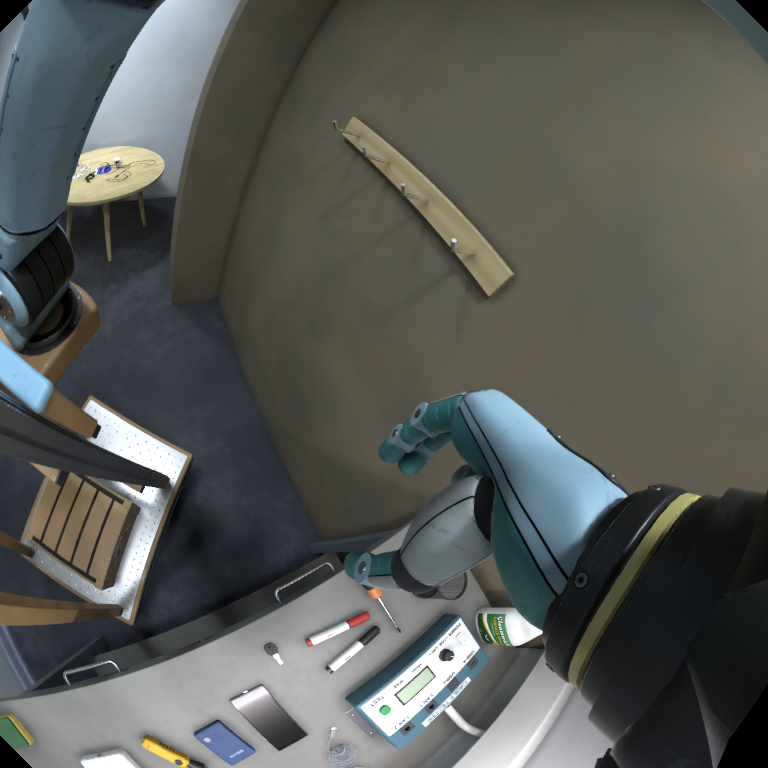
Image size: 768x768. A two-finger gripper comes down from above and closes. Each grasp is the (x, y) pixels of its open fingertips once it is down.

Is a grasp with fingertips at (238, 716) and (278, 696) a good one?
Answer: Yes

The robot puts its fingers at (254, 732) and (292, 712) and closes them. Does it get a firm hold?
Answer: Yes

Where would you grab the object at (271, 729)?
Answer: [[249, 728], [290, 709]]

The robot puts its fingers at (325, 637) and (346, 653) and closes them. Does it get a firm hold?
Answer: No

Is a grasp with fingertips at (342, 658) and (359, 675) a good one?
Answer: No

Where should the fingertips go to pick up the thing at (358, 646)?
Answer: [[342, 639], [359, 657]]

